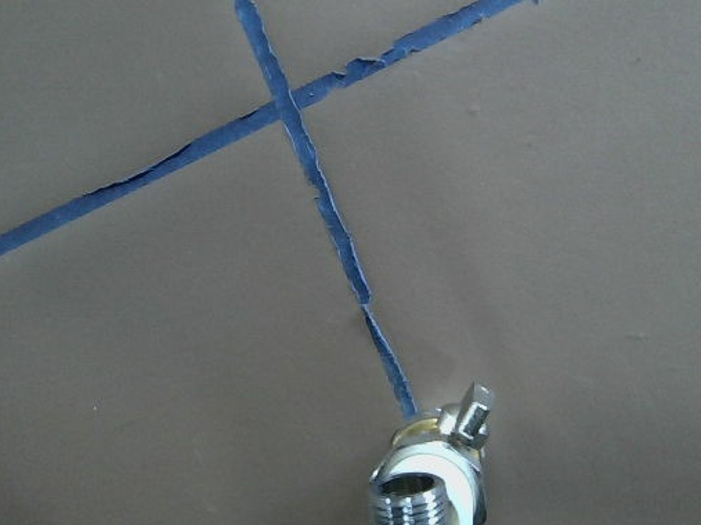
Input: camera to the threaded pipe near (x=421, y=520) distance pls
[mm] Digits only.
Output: 184
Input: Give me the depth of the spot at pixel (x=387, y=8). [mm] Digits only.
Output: 306
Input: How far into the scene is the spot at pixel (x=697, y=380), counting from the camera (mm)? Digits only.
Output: 275
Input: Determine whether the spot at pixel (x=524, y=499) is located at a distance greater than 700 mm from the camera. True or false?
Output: false
